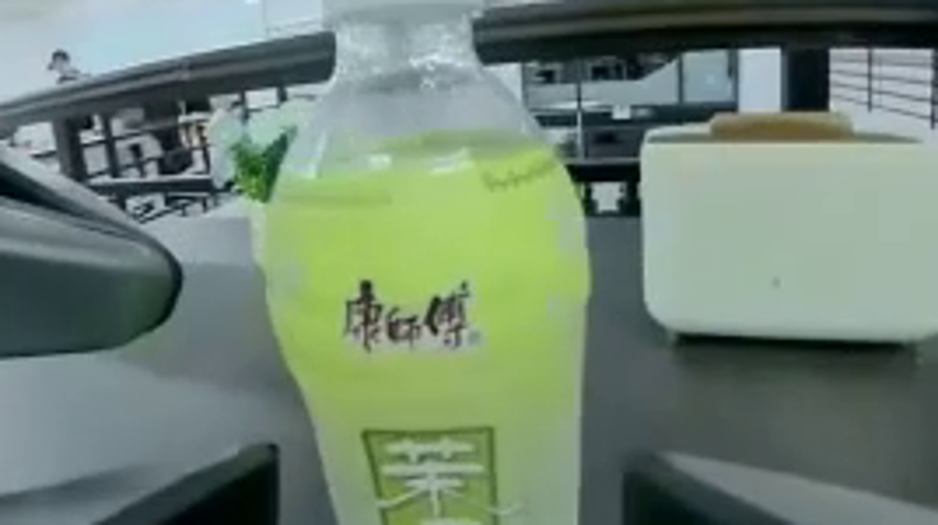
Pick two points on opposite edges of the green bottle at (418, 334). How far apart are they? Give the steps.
Actual size ≈ 6.3 cm
Opposite edges: (283, 360), (586, 303)
Apparent size = √((586 - 283)² + (360 - 303)²) = 308 px
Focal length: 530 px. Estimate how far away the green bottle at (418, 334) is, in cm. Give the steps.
Distance = focal length × actual size / apparent size = 530 × 6.3 / 308 = 10.8 cm
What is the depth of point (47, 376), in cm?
31.5
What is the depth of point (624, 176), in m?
0.696
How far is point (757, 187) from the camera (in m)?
0.295
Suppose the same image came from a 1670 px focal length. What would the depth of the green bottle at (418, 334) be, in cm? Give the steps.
Distance = focal length × actual size / apparent size = 1670 × 6.3 / 308 = 34.2 cm
